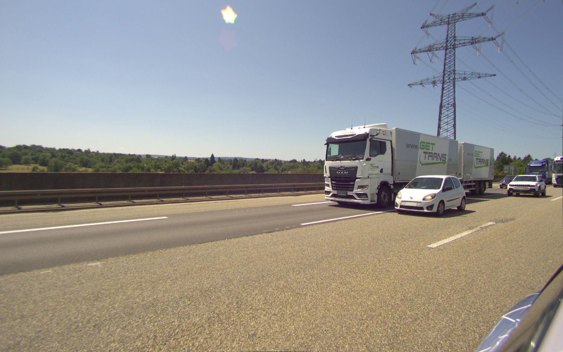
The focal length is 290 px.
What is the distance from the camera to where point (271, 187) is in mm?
19001

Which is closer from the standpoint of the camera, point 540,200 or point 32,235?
point 32,235

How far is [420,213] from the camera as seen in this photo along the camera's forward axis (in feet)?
36.4

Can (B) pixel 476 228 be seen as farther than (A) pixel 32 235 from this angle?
Yes

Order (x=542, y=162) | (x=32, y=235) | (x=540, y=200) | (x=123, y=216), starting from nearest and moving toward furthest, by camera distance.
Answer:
(x=32, y=235)
(x=123, y=216)
(x=540, y=200)
(x=542, y=162)

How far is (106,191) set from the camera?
12941mm

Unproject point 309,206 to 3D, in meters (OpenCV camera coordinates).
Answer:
(1.48, 1.48, 13.42)

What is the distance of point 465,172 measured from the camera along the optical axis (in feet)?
64.0

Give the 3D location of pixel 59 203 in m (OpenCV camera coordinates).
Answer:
(-9.11, 1.25, 12.15)

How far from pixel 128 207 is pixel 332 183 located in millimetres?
9093

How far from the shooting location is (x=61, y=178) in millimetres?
12819

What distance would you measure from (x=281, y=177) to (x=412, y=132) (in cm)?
949

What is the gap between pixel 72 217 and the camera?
32.2 feet

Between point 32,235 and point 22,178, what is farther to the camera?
point 22,178

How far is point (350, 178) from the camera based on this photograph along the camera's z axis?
12834 mm

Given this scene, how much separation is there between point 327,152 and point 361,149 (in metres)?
2.15

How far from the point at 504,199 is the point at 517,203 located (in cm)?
310

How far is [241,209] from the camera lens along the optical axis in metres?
12.1

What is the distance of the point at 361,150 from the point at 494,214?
6.02 metres

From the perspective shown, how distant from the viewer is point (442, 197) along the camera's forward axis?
10533 millimetres

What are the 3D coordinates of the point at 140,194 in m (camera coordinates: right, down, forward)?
(-7.04, 1.09, 14.95)

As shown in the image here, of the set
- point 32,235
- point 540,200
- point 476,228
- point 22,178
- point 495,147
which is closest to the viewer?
point 32,235

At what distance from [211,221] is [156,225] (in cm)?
157
